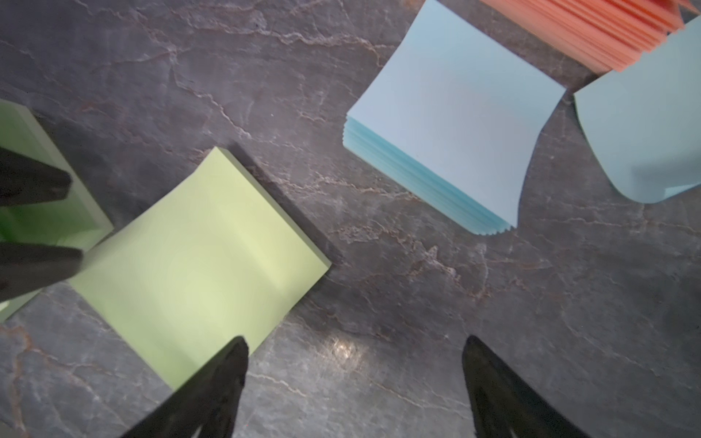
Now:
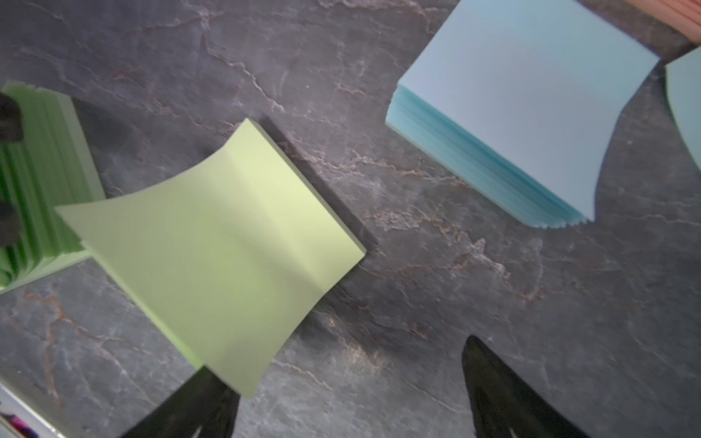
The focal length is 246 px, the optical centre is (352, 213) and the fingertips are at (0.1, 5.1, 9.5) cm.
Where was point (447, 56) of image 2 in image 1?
[391, 90]
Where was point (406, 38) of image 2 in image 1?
[359, 71]
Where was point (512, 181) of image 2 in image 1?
[451, 197]
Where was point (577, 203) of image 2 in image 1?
[503, 215]
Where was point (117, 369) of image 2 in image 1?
[89, 395]
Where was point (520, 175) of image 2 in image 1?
[455, 193]
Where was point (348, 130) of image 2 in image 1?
[311, 154]
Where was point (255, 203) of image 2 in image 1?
[225, 224]
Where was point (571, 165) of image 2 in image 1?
[500, 181]
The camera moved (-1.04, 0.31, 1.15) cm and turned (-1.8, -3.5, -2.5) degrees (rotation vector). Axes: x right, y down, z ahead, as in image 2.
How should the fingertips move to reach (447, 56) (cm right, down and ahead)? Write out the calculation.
Same point in image 1: (391, 90)
Lens distortion: small
With the camera's turn undone = (391, 90) rotated by (1.8, 3.5, 2.5) degrees = (413, 81)
Shift in x = 413 - 447 = -34 px
Pixels from centre = 413 - 352 = 61 px
Depth = (focal length × move right - pixels from centre × move ahead) / shift = (246 × (-1.04) - 61 × 1.15) / (-34) = (-255.84 - 70.15) / (-34) = -325.99 / (-34) = 9.6 cm
Right of the camera ≈ 3.7 cm
Down from the camera ≈ -5.7 cm
From the fingertips = (right, down, depth) - fingertips = (3.7, -5.7, 9.6) - (0.1, 5.1, 9.5) = (3.6, -10.8, 0.1) cm
If I closed now, would that point be between the fingertips? no
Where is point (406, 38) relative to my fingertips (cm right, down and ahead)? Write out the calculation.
Same point in image 1: (359, 71)
Lens distortion: small
With the camera's turn undone = (359, 71) rotated by (1.8, 3.5, 2.5) degrees = (381, 61)
Shift in x = 381 - 406 = -25 px
Pixels from centre = 381 - 352 = 29 px
Depth = (focal length × move right - pixels from centre × move ahead) / shift = (246 × (-1.04) - 29 × 1.15) / (-25) = (-255.84 - 33.35) / (-25) = -289.19 / (-25) = 11.6 cm
Right of the camera ≈ 2.5 cm
Down from the camera ≈ -7.7 cm
From the fingertips = (right, down, depth) - fingertips = (2.5, -7.7, 11.6) - (0.1, 5.1, 9.5) = (2.4, -12.8, 2.1) cm
If I closed now, would that point be between the fingertips? no
